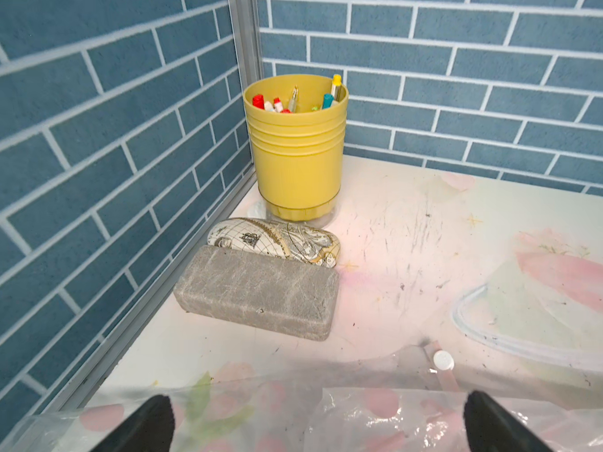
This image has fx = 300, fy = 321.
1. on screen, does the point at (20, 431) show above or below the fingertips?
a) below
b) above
a
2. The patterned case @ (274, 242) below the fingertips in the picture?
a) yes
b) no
b
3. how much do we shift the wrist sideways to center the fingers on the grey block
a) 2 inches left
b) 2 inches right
a
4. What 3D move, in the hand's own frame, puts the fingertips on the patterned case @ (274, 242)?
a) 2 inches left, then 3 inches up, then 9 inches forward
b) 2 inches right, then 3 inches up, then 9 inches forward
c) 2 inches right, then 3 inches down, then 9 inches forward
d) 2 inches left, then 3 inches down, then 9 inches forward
d
